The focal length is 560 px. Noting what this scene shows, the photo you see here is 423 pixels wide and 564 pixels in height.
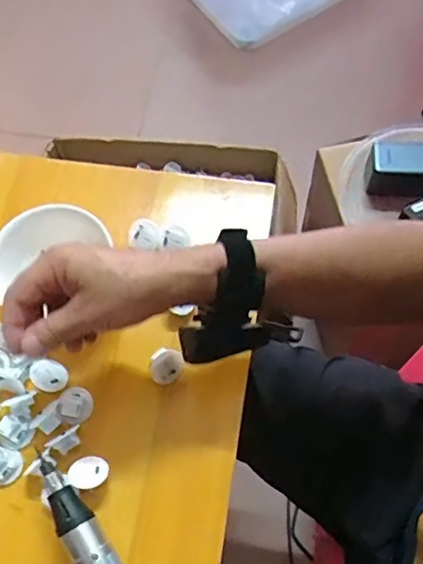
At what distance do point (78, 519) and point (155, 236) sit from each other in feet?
0.896

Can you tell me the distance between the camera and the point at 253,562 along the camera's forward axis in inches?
33.75

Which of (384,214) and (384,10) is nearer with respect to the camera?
(384,214)

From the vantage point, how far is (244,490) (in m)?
0.886

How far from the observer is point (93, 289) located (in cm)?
39.6

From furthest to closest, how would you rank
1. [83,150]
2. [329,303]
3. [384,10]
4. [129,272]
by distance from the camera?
[384,10] > [83,150] > [329,303] > [129,272]

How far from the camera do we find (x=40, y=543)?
452 millimetres

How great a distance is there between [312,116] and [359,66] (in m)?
0.202

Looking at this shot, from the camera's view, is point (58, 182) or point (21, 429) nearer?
point (21, 429)

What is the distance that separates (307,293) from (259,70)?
113.4 cm

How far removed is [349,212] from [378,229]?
36.5 cm

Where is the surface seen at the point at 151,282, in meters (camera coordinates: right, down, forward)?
(-0.042, 0.001, 0.399)

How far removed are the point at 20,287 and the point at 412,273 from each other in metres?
0.289

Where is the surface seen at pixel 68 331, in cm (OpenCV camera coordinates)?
(-10.4, 3.7, 40.6)

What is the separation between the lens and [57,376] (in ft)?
1.640

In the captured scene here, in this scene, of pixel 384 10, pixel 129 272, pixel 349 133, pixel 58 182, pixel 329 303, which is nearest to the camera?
pixel 129 272

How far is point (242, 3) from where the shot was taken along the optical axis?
1237mm

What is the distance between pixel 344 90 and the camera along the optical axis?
150.8cm

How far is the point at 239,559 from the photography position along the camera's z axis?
859mm

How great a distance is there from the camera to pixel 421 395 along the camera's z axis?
562 mm

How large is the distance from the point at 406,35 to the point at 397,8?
0.318 ft

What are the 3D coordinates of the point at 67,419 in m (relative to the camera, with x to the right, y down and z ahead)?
(-0.127, 0.122, 0.484)

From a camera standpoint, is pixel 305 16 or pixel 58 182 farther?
pixel 305 16
